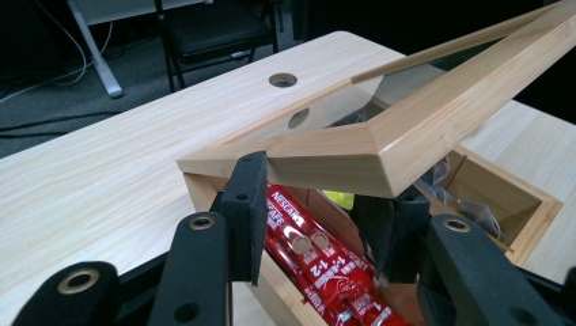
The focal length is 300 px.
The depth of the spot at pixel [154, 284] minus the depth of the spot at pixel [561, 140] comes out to -0.340 m.
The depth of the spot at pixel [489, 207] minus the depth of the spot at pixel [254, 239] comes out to 0.203 m.
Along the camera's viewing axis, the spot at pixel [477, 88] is 0.097 m out.
